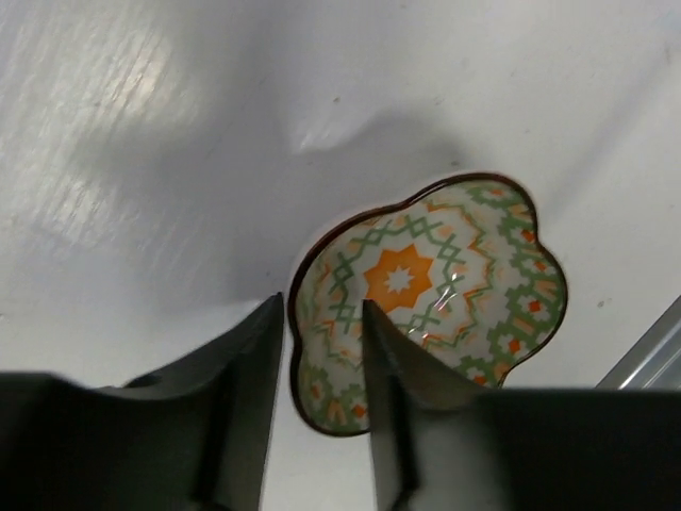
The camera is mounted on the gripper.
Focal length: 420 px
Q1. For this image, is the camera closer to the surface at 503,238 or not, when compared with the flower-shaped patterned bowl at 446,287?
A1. yes

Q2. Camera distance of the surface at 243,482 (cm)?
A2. 9.0 cm

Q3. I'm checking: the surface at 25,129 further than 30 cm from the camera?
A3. no

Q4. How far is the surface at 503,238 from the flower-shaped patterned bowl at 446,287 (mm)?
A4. 34 mm

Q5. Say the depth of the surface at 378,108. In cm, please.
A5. 13.9 cm

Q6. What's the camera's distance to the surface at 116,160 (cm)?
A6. 12.6 cm

